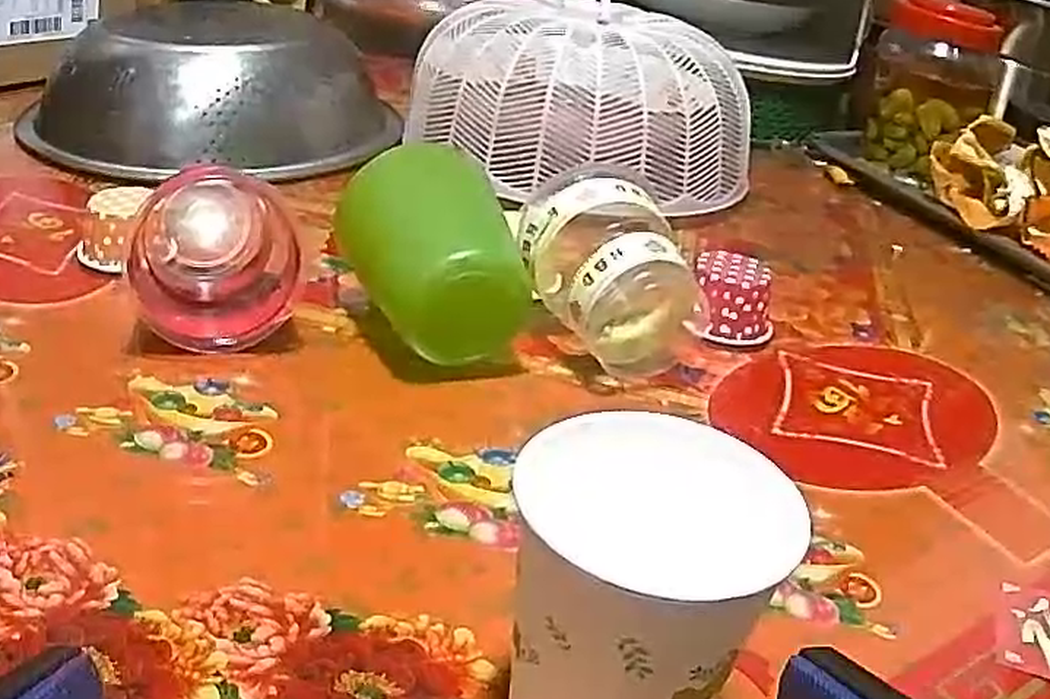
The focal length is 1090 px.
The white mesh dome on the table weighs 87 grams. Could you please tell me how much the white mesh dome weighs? 87 grams
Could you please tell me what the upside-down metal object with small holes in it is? It is a metal colander.
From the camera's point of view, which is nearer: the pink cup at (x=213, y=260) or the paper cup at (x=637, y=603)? the paper cup
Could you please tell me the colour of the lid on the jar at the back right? The jar's lid is red.
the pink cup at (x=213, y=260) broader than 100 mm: nope
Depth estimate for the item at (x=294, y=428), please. 405 mm
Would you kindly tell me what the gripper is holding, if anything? The gripper does not appear to be holding anything.
